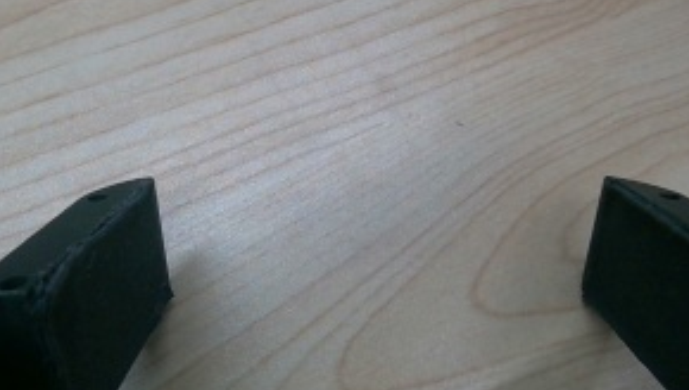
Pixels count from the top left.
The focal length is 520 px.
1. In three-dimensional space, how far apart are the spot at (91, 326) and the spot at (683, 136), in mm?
around 124 millimetres
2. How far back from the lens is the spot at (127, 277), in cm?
around 7.7 centimetres
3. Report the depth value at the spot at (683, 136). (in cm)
around 11.6 centimetres
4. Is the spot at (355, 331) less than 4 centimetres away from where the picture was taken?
no
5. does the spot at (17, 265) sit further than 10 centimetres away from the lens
no
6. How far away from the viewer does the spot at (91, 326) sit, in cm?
around 6.7 centimetres
